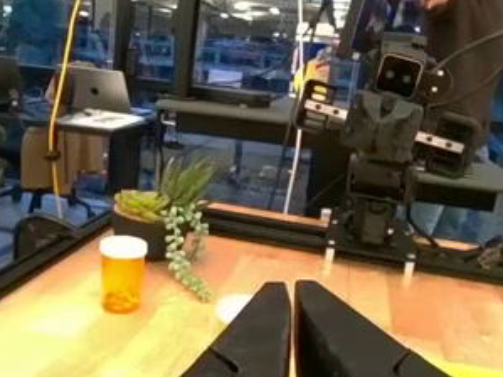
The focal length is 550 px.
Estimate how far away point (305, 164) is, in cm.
118.5
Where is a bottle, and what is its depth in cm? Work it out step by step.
Pixel: (120, 271)
Edge pixels: (123, 234), (123, 312)
Size in pixels = 312 - 234 = 78 px
True size: about 7.8 cm
Depth = focal length * true size / size in pixels = 550 * 7.8 / 78 = 55.0 cm
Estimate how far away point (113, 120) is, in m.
2.21
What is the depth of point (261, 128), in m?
1.15
